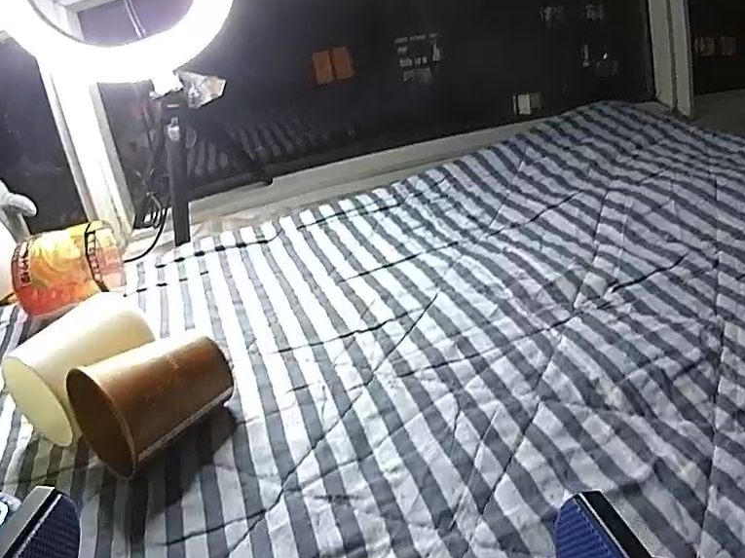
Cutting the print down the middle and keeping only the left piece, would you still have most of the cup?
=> yes
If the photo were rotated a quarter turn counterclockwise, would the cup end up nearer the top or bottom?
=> bottom
